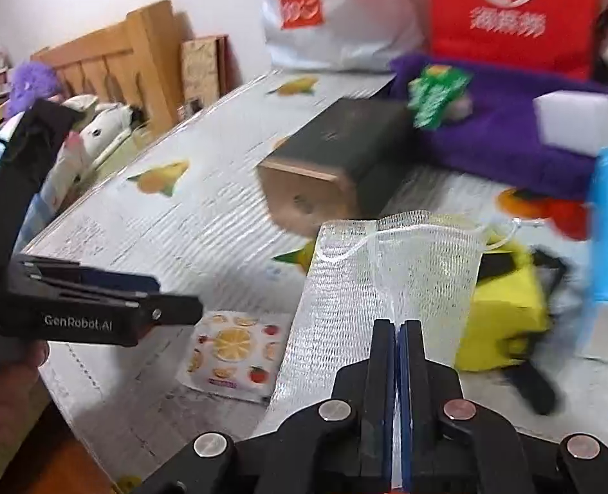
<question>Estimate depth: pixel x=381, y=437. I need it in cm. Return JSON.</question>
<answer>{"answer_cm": 7.2}</answer>
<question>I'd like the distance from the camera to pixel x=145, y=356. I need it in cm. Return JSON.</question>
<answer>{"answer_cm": 25.5}</answer>
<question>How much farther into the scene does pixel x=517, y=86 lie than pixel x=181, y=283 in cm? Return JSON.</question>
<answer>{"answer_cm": 10.8}</answer>
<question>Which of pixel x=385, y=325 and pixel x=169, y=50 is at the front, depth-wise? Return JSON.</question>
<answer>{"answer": "pixel x=385, y=325"}</answer>
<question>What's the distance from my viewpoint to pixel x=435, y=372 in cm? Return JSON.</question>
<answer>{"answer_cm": 9.0}</answer>
